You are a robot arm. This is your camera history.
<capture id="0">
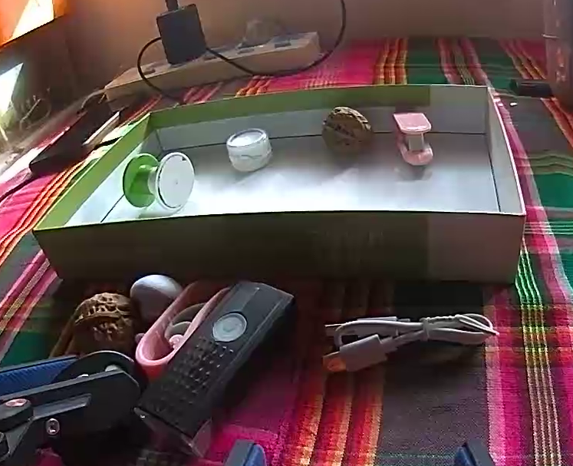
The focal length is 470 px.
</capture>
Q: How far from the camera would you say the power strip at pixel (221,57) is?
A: 49.6 centimetres
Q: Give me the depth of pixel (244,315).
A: 16.5 centimetres
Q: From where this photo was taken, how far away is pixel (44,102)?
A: 61.1 centimetres
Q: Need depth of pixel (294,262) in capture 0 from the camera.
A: 20.2 centimetres
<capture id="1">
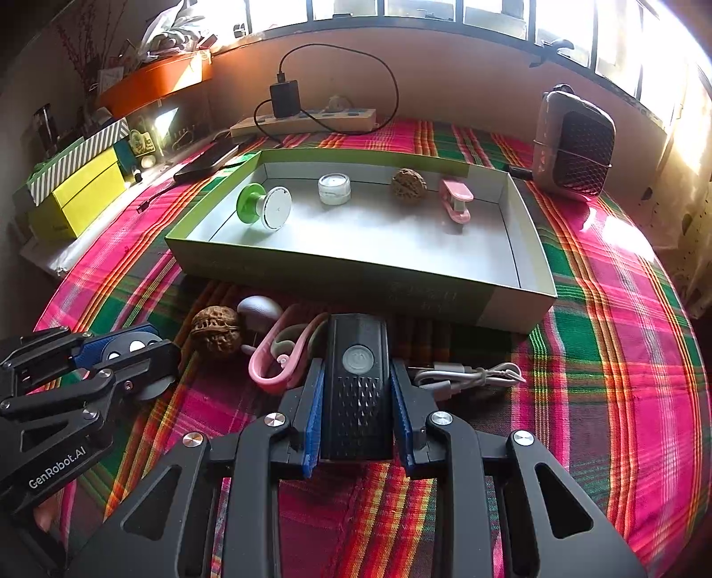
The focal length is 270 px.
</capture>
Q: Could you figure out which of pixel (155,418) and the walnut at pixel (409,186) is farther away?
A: the walnut at pixel (409,186)
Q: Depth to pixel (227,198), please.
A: 20.9 centimetres
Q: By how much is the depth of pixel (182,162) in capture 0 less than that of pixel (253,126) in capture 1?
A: 10.6 centimetres
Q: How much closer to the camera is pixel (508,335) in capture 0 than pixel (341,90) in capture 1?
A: 25.9 centimetres
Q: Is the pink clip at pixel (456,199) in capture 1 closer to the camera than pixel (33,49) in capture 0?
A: yep
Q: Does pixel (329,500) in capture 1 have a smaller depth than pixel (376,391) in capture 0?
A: yep
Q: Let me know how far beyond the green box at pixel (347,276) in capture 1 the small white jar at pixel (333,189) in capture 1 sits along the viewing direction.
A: 7.4 centimetres
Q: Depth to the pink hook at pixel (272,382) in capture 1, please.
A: 11.1 centimetres
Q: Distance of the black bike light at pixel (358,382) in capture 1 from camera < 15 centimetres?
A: yep
